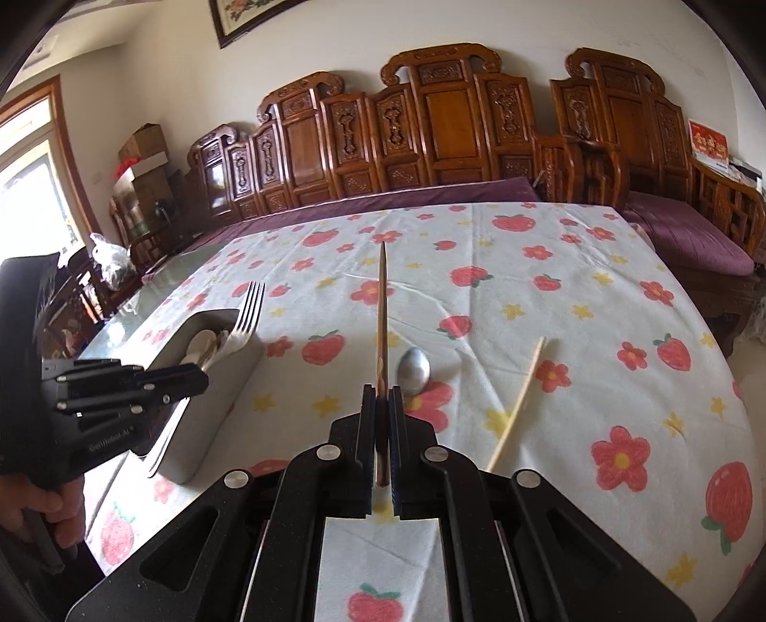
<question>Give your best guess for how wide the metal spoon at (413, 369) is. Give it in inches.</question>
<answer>approx. 1.1 inches</answer>
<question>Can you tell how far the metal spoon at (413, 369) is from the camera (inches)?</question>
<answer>approx. 9.9 inches</answer>
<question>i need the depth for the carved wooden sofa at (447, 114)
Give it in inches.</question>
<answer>approx. 37.9 inches</answer>
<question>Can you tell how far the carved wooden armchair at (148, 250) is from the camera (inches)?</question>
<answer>approx. 54.8 inches</answer>
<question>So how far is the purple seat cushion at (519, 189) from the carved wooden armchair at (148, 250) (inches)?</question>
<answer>approx. 79.5 inches</answer>
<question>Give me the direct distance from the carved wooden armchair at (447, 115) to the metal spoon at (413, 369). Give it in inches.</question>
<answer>approx. 45.8 inches</answer>
